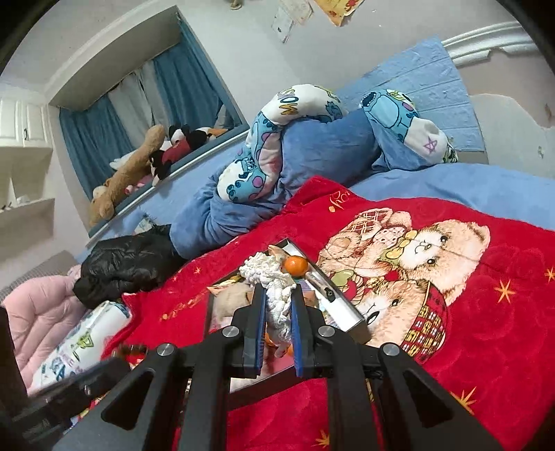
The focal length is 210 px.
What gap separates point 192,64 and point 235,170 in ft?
5.667

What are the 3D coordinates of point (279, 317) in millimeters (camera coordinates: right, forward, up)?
(1, 107, -43)

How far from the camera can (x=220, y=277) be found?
0.584 meters

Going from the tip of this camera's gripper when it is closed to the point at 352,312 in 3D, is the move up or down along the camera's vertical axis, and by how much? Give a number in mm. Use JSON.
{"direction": "down", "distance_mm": 54}

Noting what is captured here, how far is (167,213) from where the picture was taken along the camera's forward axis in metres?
1.290

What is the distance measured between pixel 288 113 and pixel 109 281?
1.019 m

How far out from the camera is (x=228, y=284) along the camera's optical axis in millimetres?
416

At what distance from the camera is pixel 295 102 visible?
62.8 cm

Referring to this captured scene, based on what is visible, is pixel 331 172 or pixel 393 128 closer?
pixel 393 128

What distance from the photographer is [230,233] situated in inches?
31.34

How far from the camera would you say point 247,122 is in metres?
1.229

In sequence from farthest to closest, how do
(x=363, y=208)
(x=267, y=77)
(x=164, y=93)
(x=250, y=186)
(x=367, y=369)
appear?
1. (x=164, y=93)
2. (x=267, y=77)
3. (x=250, y=186)
4. (x=363, y=208)
5. (x=367, y=369)

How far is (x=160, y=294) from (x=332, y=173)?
74.3cm

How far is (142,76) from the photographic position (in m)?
1.401

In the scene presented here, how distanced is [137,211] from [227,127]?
2.916 ft

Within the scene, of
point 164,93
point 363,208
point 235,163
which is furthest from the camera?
point 164,93

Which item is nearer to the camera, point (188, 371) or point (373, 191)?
point (188, 371)

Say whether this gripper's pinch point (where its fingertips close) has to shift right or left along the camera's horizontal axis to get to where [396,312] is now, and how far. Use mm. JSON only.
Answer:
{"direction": "right", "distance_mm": 137}

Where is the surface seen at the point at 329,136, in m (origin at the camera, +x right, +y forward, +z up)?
(0.163, 0.603, 0.311)

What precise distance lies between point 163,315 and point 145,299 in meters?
0.287

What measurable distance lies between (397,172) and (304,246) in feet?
1.201

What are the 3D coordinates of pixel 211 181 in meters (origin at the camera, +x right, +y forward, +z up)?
(-0.299, 0.933, 0.248)

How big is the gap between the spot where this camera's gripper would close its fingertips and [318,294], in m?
0.201

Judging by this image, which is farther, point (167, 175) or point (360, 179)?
point (167, 175)

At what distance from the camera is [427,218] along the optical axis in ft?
0.947

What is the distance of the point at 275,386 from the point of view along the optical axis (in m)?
0.190

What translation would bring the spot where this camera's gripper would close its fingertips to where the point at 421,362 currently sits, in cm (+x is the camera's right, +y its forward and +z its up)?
(13.6, 1.2, -8.4)
